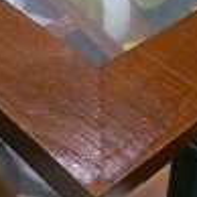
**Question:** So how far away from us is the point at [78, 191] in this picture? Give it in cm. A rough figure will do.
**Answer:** The depth is 7 centimeters.

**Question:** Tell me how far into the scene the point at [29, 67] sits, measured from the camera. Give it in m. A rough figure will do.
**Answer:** I'd estimate 0.09 meters.

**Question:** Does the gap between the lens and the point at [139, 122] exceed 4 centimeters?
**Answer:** Yep.

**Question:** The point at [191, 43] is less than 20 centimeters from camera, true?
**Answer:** Yep.

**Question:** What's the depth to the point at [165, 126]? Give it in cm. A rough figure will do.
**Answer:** I'd say 8 centimeters.

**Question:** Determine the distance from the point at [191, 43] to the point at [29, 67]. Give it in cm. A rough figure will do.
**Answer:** That's roughly 4 centimeters.

